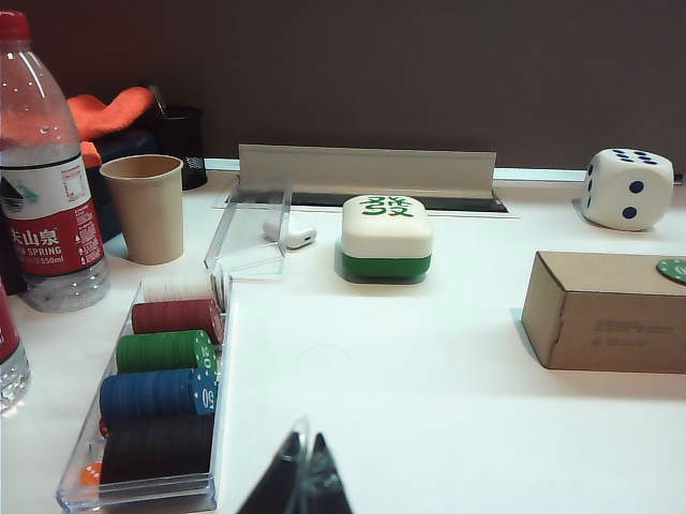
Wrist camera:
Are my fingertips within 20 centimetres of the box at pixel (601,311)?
no

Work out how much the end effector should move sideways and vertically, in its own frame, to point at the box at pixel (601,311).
18.2 centimetres right / 11.9 centimetres down

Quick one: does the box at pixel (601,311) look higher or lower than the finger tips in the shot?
higher

